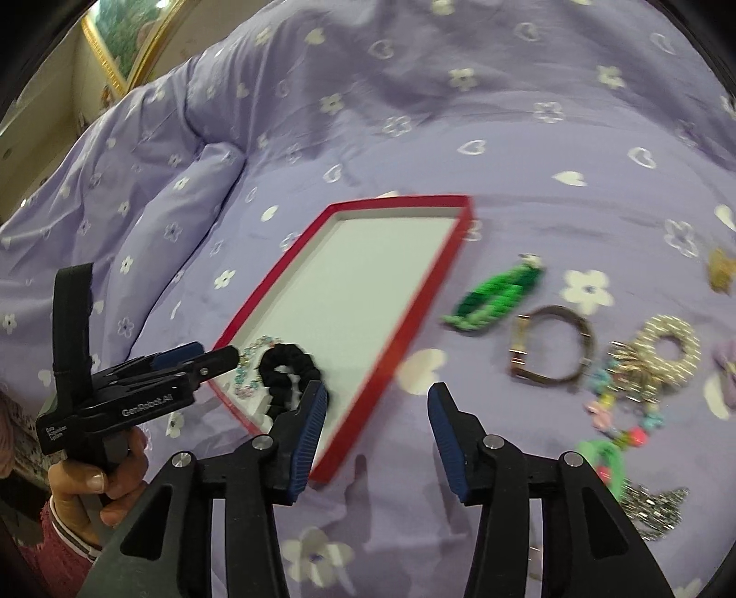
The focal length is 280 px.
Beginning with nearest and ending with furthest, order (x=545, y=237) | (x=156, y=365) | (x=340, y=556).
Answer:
(x=340, y=556)
(x=156, y=365)
(x=545, y=237)

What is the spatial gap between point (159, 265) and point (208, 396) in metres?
0.430

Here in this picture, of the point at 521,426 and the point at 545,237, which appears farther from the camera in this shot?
the point at 545,237

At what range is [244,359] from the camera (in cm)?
29.6

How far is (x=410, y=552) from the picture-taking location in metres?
0.118

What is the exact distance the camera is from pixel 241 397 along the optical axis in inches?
10.25

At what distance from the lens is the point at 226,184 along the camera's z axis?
0.606 meters

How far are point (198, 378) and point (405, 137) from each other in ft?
1.401

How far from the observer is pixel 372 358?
8.89 inches

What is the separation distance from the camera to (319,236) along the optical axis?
14.87 inches

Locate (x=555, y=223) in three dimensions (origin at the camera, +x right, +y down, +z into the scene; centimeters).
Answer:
(16.9, -8.6, 21.5)

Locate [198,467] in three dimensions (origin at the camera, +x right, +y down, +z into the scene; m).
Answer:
(-0.053, 0.046, 0.064)

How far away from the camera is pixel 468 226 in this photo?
0.260m

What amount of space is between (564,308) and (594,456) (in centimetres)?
10.5

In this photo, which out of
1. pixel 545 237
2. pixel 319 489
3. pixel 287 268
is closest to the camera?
pixel 319 489

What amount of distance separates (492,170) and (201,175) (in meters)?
0.662

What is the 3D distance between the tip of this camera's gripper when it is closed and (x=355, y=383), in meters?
0.091

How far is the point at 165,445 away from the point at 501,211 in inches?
18.02

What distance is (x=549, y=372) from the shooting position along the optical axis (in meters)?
0.156

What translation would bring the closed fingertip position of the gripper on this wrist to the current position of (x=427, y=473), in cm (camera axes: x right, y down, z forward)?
(3.1, 5.9, 2.1)

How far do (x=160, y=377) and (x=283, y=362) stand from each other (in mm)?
119

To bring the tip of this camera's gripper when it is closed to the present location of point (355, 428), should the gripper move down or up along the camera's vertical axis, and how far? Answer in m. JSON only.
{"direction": "down", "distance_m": 0.039}

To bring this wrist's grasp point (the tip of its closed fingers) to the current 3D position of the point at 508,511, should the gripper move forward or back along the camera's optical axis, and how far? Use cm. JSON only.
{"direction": "back", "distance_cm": 8.0}

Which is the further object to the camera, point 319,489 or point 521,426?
point 319,489

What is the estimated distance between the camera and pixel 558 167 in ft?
0.793

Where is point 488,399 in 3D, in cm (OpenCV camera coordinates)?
(7.3, 5.4, 16.4)

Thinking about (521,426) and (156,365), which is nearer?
(521,426)
